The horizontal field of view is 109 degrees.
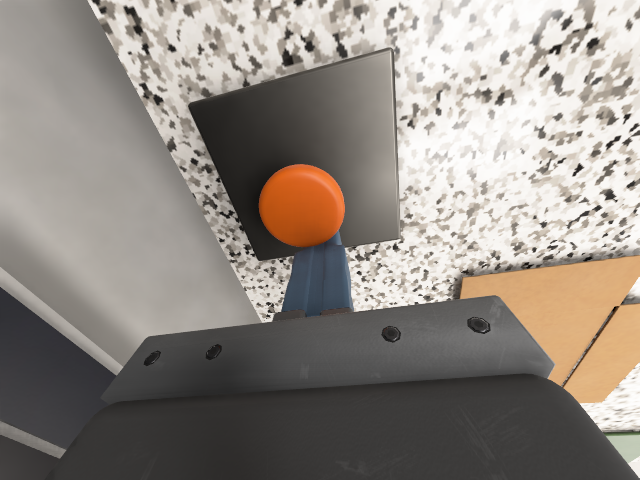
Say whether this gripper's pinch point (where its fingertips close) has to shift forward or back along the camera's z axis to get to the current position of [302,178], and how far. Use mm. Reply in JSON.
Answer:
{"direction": "back", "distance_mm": 49}

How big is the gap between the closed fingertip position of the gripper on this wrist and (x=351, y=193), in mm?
35

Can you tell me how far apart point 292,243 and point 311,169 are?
4.1 centimetres

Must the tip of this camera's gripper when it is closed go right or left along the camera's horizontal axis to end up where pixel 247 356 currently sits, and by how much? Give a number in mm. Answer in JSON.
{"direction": "left", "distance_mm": 23}

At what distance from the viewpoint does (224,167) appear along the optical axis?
153 mm

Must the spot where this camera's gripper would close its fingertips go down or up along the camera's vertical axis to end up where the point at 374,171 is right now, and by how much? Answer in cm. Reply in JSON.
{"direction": "up", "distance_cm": 4.2}

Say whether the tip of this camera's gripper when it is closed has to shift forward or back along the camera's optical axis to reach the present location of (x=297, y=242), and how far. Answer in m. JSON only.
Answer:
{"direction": "back", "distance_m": 0.030}

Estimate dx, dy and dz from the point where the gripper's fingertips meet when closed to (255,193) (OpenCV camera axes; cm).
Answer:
(-4.9, -3.0, 0.7)

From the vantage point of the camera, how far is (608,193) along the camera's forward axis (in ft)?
0.53

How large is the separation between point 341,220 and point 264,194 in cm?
4.0

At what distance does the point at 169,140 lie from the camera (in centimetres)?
15.3

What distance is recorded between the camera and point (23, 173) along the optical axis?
290 millimetres

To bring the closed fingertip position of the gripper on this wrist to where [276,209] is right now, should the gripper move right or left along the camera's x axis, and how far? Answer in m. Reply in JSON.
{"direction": "left", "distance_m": 0.025}

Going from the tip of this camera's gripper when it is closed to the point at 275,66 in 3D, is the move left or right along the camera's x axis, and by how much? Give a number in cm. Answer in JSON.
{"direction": "left", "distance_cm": 2.8}

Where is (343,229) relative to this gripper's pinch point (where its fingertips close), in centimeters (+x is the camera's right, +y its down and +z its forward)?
(1.5, -0.5, 2.1)

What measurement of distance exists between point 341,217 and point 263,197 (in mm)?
40

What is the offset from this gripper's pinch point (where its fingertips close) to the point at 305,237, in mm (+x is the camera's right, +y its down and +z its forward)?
(-11, 1, -32)

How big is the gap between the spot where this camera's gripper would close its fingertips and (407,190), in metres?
0.07

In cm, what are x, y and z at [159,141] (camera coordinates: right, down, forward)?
(-36.2, -22.2, 51.8)

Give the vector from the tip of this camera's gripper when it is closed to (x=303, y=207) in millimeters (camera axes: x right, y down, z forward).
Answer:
(-11, -13, -42)
